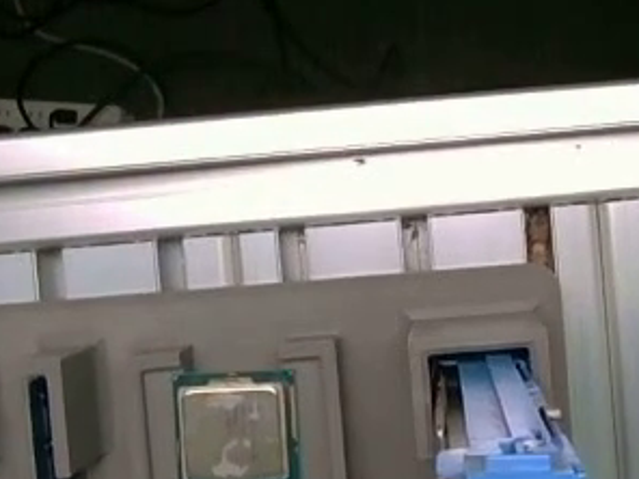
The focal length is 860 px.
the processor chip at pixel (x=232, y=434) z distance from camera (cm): 27.0
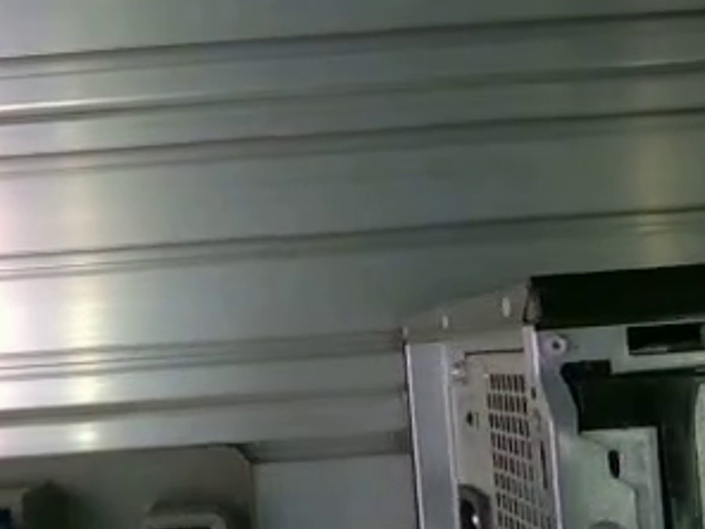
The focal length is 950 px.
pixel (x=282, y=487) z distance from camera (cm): 36.3
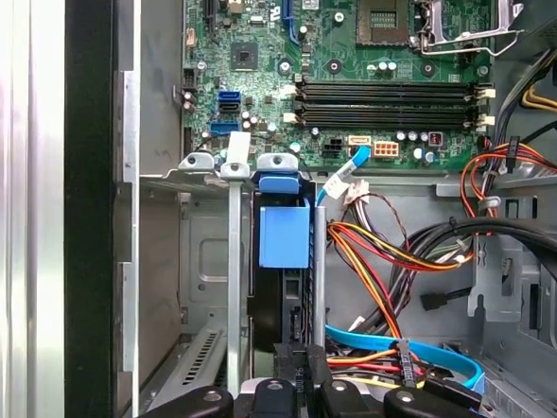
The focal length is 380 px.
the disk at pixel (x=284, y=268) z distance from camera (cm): 16.3
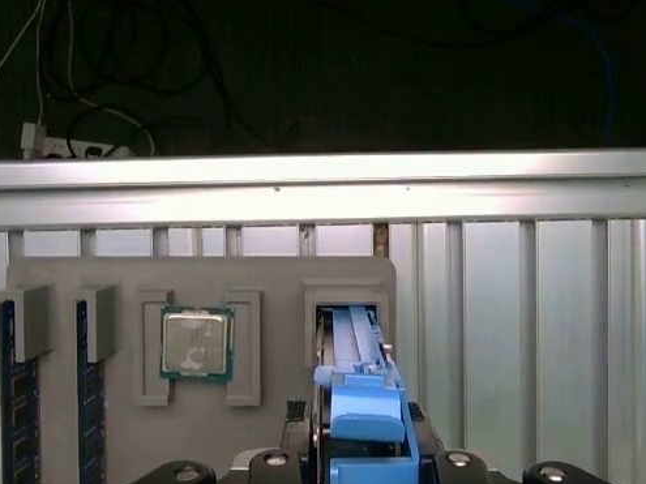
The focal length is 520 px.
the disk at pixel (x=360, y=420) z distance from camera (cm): 12.0
